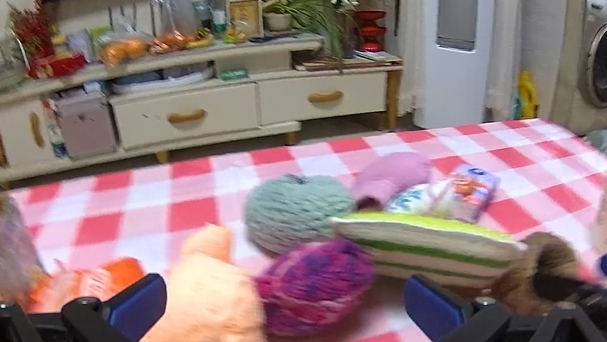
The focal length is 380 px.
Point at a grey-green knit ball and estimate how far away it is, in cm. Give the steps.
Location: (288, 210)
Opposite edges: (245, 225), (350, 194)
Size in the image = √((350 - 245)² + (225 - 194)²) = 109 px
Physical size ≈ 9.2 cm
Distance from the camera = focal length × physical size / size in the image = 380 × 9.2 / 109 = 32.1 cm
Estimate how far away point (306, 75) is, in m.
1.338
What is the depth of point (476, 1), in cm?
116.5
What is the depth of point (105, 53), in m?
1.115
